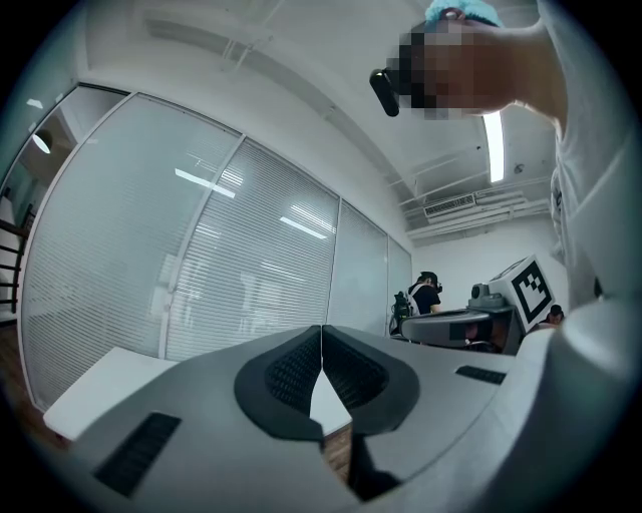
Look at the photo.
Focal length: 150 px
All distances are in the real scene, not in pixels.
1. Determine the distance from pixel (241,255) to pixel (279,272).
0.273 m
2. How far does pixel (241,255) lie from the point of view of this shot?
0.856 m
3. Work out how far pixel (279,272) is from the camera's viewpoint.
1.004 m
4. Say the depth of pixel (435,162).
1.871 m
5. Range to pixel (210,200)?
0.763 m
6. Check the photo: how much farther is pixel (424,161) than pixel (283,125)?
0.742 m
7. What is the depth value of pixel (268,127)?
1.070 m
